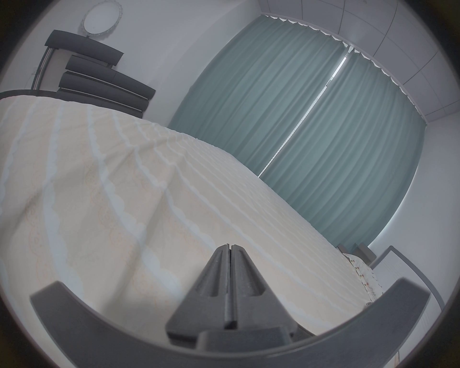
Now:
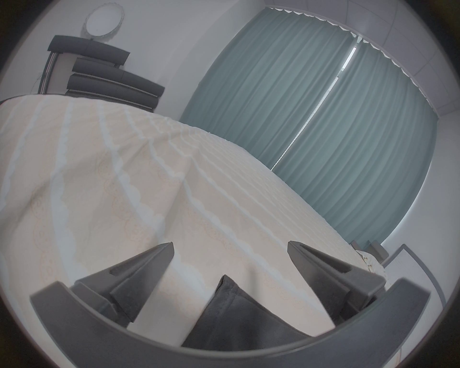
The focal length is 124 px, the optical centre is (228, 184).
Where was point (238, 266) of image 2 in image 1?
hidden
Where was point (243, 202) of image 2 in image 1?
[224, 210]
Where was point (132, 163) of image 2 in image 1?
[117, 173]
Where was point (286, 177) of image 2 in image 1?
[273, 182]
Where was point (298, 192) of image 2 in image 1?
[285, 197]
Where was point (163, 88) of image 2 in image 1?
[154, 90]
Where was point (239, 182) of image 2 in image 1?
[223, 189]
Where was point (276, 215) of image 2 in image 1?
[258, 221]
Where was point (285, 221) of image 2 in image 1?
[267, 228]
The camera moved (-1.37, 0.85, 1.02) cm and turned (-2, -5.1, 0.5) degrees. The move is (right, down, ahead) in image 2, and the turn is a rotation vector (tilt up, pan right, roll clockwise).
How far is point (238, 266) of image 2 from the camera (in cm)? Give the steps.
Same point in image 1: hidden, so can't triangulate
Estimated depth ≈ 11.7 cm
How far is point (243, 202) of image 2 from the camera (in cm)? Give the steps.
Same point in image 1: (224, 210)
Lens distortion: small
With the camera's turn undone = (224, 210) rotated by (2, 5.1, -0.5) degrees = (235, 206)
Disparity in x = 235 - 243 = -8 px, too small to triangulate
Estimated depth ≈ 24.3 cm
